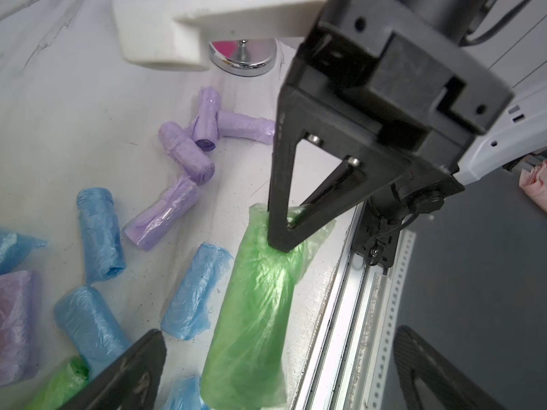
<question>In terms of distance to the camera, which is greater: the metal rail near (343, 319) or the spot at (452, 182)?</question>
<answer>the metal rail near (343, 319)</answer>
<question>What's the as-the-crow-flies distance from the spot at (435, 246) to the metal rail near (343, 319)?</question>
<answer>approx. 214 mm</answer>
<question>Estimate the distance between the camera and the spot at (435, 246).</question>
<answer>approx. 400 mm</answer>
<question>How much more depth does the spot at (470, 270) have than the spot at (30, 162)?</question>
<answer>approx. 80 mm</answer>
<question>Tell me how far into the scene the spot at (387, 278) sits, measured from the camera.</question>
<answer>approx. 359 mm</answer>
